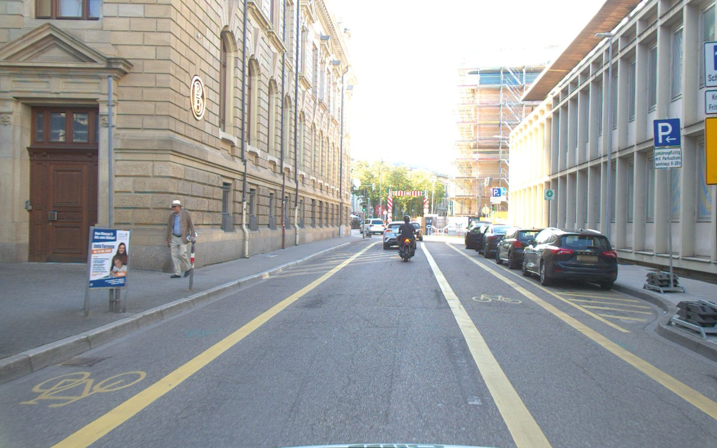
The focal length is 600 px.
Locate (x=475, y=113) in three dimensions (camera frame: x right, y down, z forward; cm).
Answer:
(1303, -1201, 7083)

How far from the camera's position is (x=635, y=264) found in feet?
70.7

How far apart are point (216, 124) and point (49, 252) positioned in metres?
6.27

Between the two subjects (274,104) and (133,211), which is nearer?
(133,211)

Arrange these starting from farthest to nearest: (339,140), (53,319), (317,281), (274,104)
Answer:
(339,140) → (274,104) → (317,281) → (53,319)

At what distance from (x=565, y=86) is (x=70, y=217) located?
25.8 meters

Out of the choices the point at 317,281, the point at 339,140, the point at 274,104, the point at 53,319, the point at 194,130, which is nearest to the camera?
the point at 53,319

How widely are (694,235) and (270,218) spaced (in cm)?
1694

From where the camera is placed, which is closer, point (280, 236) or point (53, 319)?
point (53, 319)

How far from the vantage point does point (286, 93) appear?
30.5m

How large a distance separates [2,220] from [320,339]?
11.6m

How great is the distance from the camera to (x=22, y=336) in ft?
23.2

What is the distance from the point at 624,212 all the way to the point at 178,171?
17044mm

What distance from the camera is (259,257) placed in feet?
72.6

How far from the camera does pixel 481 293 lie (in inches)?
517

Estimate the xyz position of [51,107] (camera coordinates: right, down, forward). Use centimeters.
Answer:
(-819, -282, 1578)

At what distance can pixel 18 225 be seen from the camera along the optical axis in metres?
15.5

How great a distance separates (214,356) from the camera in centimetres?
688

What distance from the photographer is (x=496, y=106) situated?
69.1 metres

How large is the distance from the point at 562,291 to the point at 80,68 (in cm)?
1293

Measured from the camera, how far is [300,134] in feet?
120

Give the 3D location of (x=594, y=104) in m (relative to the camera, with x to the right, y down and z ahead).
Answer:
(10.55, -5.06, 27.61)
